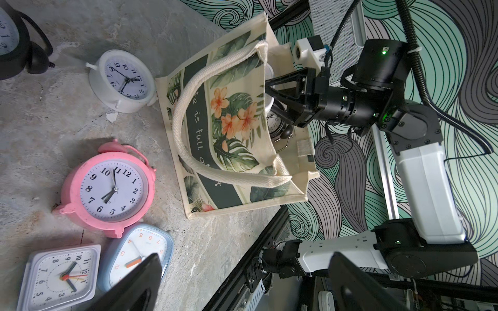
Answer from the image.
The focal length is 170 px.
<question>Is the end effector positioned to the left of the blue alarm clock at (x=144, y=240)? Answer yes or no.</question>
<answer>No.</answer>
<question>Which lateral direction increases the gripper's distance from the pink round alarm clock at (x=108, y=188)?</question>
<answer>Right.</answer>
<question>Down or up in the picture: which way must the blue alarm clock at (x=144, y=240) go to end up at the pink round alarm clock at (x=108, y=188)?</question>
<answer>Up.</answer>
